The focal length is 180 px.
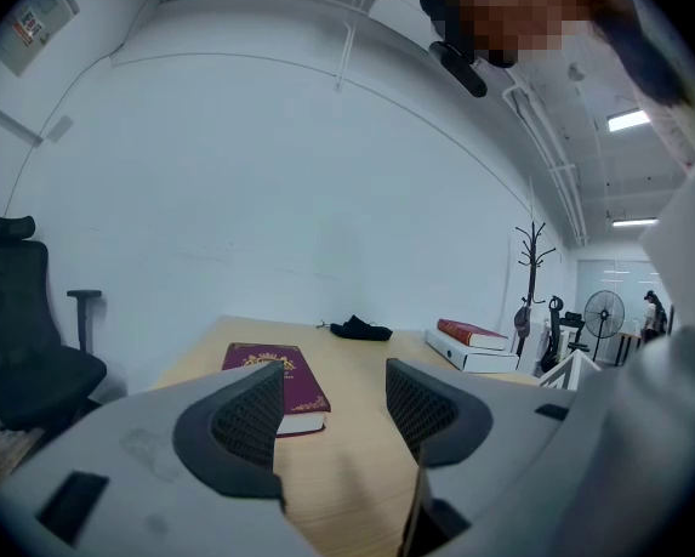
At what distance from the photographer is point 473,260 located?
1152mm

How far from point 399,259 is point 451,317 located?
0.570 metres

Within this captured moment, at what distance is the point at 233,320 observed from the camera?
0.585m

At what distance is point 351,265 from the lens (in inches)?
31.85

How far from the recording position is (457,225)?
1.068m

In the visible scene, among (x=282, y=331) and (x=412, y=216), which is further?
(x=412, y=216)

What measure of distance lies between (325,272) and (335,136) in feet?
2.146

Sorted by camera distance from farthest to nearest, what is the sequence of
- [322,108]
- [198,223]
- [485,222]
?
[485,222] → [322,108] → [198,223]

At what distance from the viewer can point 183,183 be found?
1.702ft

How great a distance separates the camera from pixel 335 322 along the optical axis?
2.620 ft

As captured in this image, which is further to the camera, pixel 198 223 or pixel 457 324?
pixel 457 324

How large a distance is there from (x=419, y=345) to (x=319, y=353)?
1.436 ft

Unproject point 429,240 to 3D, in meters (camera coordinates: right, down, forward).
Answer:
(0.464, -0.209, 0.977)

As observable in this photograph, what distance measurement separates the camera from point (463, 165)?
3.595 feet

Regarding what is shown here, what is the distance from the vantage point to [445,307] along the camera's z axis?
1063 mm

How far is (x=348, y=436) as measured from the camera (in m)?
0.219

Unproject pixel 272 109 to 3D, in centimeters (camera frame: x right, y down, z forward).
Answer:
(-33.6, -77.9, 61.5)

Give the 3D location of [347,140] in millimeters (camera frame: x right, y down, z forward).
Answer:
(8, -673, 762)

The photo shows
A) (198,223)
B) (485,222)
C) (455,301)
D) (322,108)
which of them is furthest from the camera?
(485,222)

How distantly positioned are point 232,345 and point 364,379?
0.300 metres

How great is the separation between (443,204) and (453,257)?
33.4cm

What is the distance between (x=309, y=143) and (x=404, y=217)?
58.2 centimetres

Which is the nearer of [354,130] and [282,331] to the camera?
[282,331]
